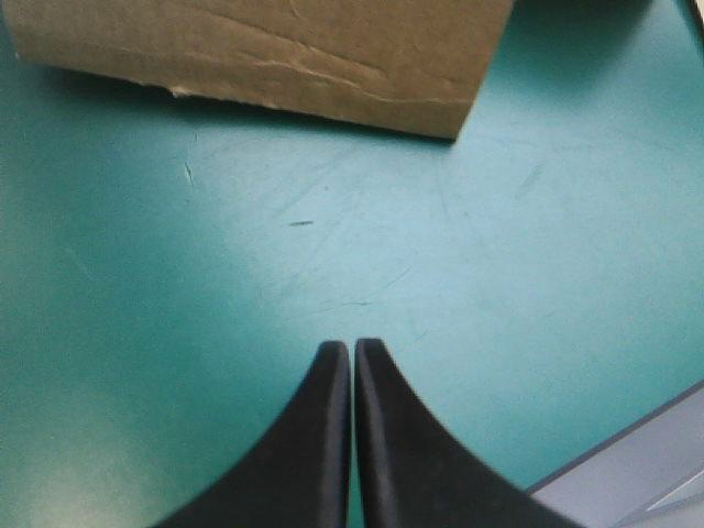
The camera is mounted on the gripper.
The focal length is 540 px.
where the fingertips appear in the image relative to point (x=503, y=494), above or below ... above
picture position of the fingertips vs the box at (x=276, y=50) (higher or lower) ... lower
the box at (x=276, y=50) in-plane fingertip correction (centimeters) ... left by 3, up by 7
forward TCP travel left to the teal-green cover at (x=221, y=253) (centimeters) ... 9
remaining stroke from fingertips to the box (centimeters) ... 11
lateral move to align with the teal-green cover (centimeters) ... left by 5
